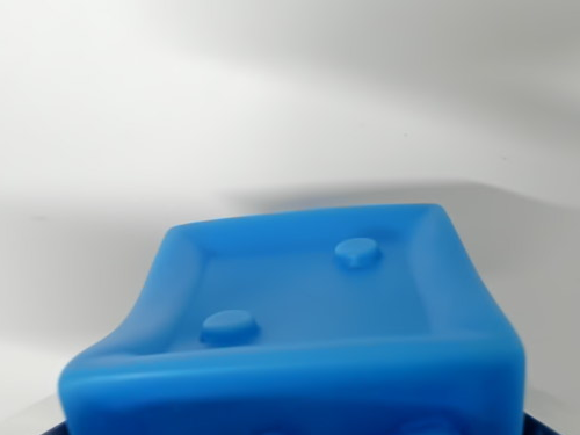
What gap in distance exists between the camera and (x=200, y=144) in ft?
0.441

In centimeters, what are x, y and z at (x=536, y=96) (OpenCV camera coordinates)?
(5.4, -2.7, 12.7)

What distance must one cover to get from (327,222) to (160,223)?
4.8cm

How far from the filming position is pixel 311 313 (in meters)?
0.088

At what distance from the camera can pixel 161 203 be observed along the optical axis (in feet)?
0.457

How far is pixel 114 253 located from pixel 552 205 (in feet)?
0.342

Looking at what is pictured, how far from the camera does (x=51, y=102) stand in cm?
13.3

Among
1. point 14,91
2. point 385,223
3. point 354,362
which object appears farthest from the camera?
point 14,91

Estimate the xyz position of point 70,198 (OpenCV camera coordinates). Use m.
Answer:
(-0.051, -0.004, 0.140)

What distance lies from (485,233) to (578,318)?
3.3cm

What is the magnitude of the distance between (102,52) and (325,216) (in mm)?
61

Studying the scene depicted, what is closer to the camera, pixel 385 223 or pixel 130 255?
pixel 385 223

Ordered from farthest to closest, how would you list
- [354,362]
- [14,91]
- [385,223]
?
[14,91] → [385,223] → [354,362]

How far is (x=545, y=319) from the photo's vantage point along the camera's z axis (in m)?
0.144

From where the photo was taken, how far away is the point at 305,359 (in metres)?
0.076

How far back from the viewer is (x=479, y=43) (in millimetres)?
124

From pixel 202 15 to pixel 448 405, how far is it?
9.2cm

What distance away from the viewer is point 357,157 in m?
0.133

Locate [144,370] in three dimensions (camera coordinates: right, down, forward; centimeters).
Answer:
(-1.9, 2.0, 7.8)

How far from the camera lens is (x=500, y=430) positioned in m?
0.079

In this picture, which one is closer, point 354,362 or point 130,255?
point 354,362

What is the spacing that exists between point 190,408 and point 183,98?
0.074 metres

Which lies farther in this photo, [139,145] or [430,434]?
[139,145]
